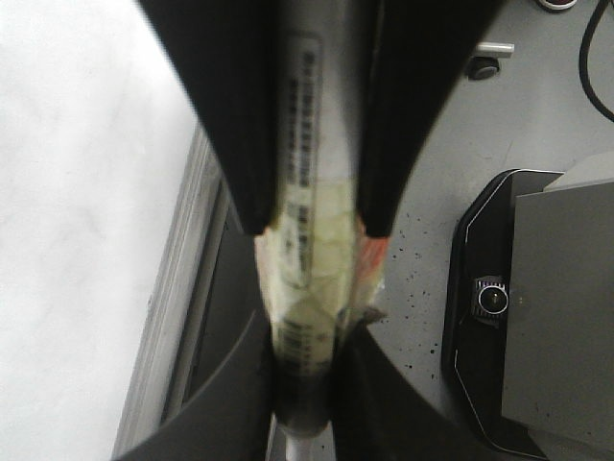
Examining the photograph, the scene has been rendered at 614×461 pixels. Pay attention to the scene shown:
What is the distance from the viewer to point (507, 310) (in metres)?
0.81

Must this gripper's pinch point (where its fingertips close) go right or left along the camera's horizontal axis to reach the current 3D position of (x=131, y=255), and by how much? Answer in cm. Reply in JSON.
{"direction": "left", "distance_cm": 8.9}

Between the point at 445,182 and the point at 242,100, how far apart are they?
1.09 metres

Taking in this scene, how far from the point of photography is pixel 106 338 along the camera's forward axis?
9.21 inches

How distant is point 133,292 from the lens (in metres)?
0.24

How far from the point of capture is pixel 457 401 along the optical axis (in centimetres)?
94.0

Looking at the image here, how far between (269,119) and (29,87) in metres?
0.19

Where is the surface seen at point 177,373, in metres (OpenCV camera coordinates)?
(-0.070, 0.087, 0.258)

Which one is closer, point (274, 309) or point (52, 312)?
point (274, 309)

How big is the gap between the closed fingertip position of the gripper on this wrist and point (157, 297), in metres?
0.15

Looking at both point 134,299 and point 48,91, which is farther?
point 134,299

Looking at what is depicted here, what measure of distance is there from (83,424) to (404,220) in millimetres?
920

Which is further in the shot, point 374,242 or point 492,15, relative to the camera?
point 374,242

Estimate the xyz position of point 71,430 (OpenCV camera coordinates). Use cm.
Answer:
(-11.1, 10.3, 22.4)

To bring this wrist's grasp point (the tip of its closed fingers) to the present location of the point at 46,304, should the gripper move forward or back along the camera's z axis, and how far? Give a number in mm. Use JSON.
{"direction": "forward", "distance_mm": 100}

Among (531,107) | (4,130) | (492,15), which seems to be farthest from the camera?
(531,107)

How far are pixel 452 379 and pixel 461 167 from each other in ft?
1.54

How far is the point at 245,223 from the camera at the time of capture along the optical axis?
0.08m

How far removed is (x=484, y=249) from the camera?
91.1 cm

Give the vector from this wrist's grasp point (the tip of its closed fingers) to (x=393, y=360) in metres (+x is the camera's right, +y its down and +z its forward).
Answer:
(0.184, 0.284, 0.893)

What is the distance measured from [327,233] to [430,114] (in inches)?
1.01

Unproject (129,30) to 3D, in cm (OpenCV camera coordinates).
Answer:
(-8.9, -9.0, 23.8)

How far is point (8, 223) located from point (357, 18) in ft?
0.65

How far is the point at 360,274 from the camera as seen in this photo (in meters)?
0.09

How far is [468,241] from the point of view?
94.7 cm

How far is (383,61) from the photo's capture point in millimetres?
60

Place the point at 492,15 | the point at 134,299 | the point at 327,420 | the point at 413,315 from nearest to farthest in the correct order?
the point at 492,15 < the point at 327,420 < the point at 134,299 < the point at 413,315
